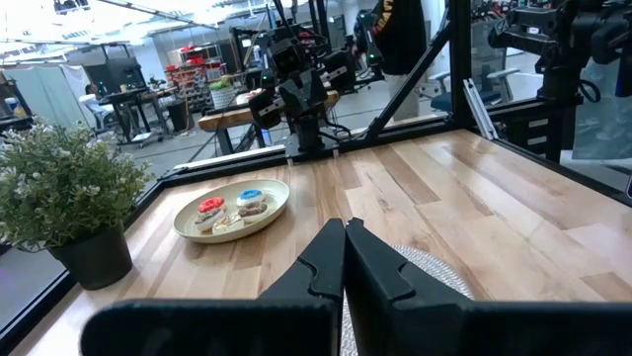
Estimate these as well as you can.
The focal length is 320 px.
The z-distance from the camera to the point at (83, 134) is forty centimetres.
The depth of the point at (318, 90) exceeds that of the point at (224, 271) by fourteen centimetres.
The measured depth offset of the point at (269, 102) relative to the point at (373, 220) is nine centimetres.
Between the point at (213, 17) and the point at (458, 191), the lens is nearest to the point at (458, 191).
